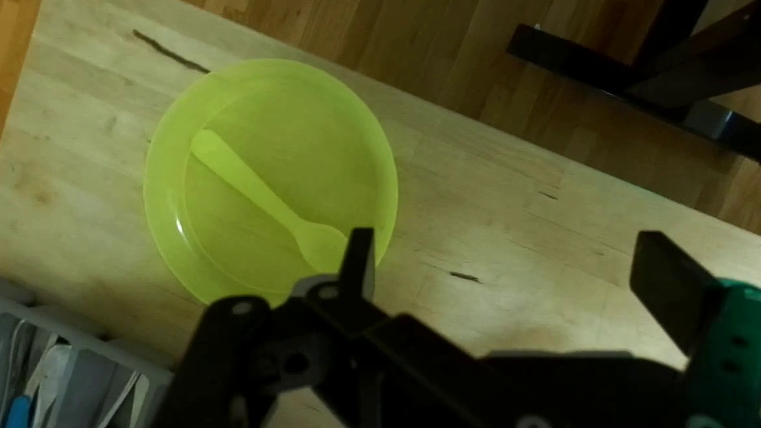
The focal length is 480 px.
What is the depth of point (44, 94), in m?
0.371
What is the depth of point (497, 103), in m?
1.216
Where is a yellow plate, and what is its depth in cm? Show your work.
Position in the image: (292, 118)
Opposite edges: (150, 229), (382, 130)
Apparent span = √((382 − 150)² + (229 − 130)²) = 252 px
Physical span ≈ 18.3 cm
Depth = focal length × physical span ÷ apparent span = 480 × 18.3 ÷ 252 = 34.9 cm
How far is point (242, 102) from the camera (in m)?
0.353
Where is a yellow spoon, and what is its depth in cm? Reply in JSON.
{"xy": [320, 240], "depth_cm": 34.3}
